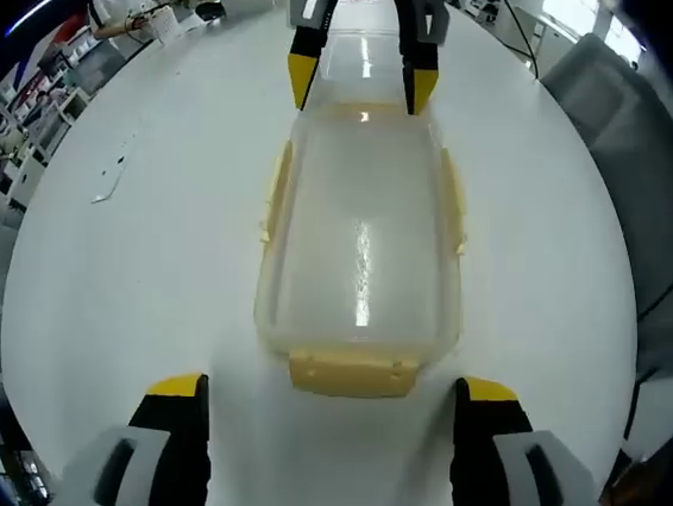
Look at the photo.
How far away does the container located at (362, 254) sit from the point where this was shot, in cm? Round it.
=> about 14cm
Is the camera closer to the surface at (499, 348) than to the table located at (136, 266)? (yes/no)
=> yes
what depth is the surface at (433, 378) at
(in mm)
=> about 114mm
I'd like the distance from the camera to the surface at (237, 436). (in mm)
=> about 107mm
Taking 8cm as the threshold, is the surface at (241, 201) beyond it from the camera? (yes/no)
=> yes
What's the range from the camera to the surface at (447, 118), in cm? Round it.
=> about 18cm
